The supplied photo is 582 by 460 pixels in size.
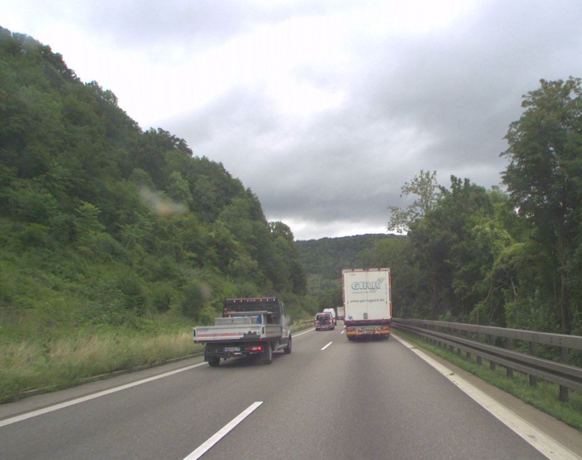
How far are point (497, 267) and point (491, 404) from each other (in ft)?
71.8

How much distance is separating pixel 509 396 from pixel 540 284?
15316 millimetres

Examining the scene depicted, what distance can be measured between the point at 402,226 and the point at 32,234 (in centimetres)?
4420

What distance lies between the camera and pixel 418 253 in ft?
136

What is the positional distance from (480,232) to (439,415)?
24586 millimetres

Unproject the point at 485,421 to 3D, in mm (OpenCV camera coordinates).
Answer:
(2711, 2580, 5508)

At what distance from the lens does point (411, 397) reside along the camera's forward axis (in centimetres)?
743

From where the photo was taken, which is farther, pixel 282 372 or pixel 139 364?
pixel 139 364

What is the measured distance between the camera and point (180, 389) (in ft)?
32.2

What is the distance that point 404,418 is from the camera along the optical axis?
590 centimetres

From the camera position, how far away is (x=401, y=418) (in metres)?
5.88

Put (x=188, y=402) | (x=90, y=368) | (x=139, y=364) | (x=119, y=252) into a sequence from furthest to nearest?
(x=119, y=252) > (x=139, y=364) > (x=90, y=368) > (x=188, y=402)

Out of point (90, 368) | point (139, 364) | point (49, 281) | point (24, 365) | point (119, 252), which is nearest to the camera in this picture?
point (24, 365)

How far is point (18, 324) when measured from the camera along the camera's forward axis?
57.5ft

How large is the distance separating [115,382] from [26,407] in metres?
3.14

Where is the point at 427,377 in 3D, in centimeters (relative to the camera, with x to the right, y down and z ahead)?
(319, 334, 962)

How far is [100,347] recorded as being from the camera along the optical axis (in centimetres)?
1388

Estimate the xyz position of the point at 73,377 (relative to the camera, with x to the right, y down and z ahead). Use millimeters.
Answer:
(-5087, 3508, 11055)

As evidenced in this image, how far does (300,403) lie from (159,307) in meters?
57.4

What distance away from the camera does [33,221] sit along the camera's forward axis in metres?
62.8

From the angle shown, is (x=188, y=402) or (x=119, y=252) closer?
(x=188, y=402)

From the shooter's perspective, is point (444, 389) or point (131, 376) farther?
point (131, 376)

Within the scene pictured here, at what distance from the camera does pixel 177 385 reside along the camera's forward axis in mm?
10482
